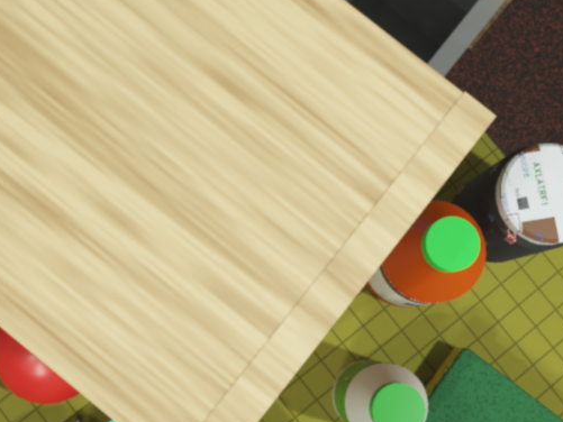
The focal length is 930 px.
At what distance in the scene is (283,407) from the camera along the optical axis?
0.64 metres

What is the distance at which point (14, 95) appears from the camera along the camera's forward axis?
0.31 m

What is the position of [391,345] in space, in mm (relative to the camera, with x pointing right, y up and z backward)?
(77, -94, -653)

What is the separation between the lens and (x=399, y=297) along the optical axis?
59.1cm

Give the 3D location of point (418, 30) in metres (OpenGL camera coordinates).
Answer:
(0.064, 0.085, -0.433)

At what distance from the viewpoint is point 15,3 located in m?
0.31

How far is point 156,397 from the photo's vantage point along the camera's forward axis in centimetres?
29.9

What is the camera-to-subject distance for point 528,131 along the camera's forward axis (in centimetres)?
138.2

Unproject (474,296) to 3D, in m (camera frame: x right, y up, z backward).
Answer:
(0.137, -0.061, -0.660)

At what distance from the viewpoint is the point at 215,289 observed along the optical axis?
0.30 metres

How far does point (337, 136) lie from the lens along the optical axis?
313 mm

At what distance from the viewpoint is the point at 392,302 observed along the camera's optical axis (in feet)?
2.08
